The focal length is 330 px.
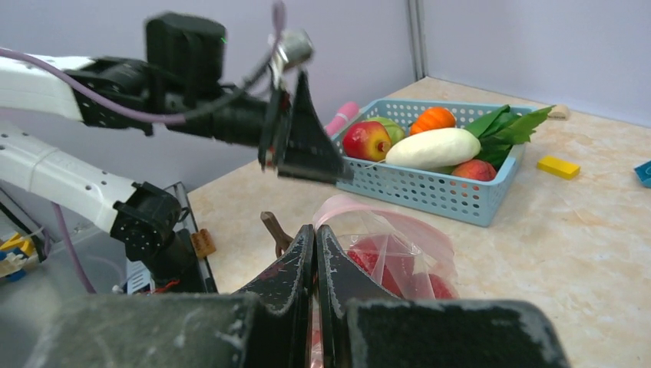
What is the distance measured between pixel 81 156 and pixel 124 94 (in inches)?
18.63

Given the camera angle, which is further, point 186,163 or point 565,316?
point 186,163

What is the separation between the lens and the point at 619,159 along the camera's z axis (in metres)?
0.490

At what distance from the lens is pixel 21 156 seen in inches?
15.98

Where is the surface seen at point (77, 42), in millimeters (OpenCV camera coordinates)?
(-450, -261, 593)

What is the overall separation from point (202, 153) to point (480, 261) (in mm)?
639

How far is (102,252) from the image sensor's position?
0.638m

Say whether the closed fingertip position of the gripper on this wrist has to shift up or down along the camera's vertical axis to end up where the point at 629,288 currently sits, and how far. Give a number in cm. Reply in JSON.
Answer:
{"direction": "down", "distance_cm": 8.6}

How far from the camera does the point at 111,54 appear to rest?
0.623 meters

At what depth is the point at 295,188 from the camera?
65.1 centimetres

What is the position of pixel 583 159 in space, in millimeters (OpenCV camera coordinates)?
(401, -43, 511)

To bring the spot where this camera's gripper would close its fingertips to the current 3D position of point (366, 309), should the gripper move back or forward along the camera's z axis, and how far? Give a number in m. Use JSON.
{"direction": "back", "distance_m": 0.116}

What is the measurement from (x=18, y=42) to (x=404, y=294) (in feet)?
2.449

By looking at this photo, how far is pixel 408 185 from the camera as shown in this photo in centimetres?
48.5

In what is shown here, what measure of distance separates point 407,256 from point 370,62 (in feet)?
2.672

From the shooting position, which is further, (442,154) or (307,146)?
(442,154)

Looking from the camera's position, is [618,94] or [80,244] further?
[80,244]

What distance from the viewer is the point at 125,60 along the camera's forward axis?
13.76 inches

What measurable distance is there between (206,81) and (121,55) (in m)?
0.444

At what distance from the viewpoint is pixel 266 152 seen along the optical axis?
34.4 cm

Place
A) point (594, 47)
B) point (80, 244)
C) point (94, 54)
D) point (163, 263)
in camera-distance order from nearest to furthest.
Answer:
point (163, 263)
point (594, 47)
point (94, 54)
point (80, 244)

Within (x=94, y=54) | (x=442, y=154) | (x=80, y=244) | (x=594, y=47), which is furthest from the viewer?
(x=80, y=244)

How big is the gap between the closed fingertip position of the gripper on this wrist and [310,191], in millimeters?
480

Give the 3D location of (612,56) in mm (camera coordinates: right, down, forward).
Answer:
(480, -218, 549)

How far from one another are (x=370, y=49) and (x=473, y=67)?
26.2cm

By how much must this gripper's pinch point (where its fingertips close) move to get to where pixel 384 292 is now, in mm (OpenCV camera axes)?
(18, 4, -71)

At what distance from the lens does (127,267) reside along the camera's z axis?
0.581 metres
